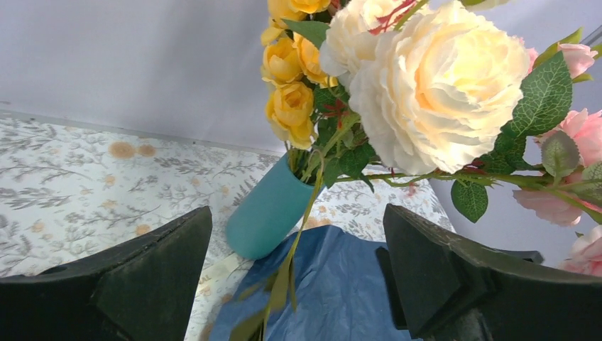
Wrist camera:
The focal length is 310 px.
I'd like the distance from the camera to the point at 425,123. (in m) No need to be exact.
0.13
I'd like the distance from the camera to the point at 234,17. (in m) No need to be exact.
0.47
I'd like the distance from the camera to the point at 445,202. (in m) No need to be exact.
0.95
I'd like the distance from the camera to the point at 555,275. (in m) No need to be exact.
0.06
